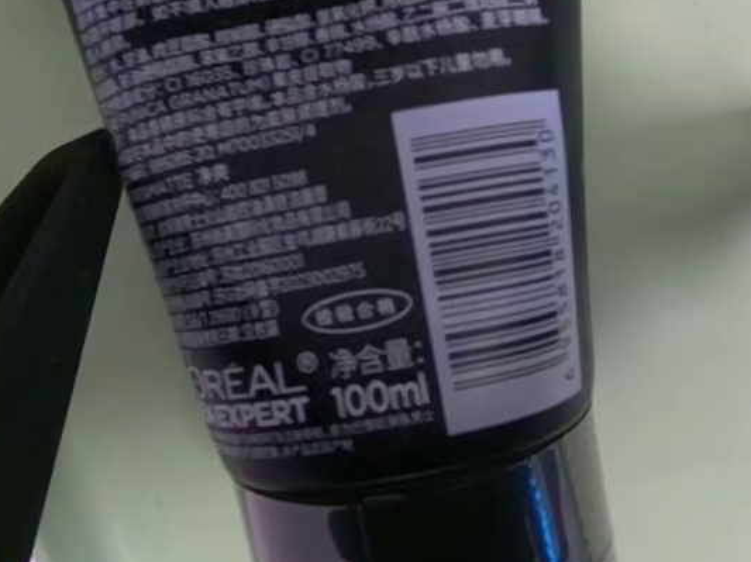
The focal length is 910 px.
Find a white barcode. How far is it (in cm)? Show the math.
Pixel: (485, 183)
Edge pixels: (474, 100), (522, 415)
Apparent size = √((522 - 474)² + (415 - 100)²) = 319 px
Actual size ≈ 3.6 cm
Depth = focal length × actual size / apparent size = 910 × 3.6 / 319 = 10.3 cm
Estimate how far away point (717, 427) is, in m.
0.15
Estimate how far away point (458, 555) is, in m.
0.10
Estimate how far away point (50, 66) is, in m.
0.14
